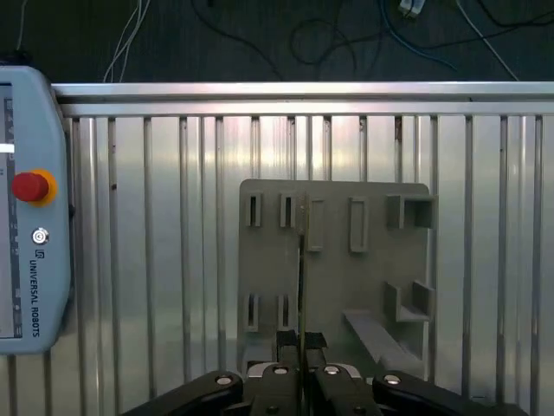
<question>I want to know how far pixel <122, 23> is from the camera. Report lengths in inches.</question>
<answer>47.5 inches</answer>
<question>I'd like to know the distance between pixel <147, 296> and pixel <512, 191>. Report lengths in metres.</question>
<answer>0.425 metres</answer>
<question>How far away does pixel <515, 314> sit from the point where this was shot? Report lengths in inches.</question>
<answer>15.1 inches</answer>
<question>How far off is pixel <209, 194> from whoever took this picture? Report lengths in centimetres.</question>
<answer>38.0 centimetres</answer>
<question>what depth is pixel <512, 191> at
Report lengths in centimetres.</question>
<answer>38.1 centimetres</answer>
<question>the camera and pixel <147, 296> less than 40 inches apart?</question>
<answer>yes</answer>
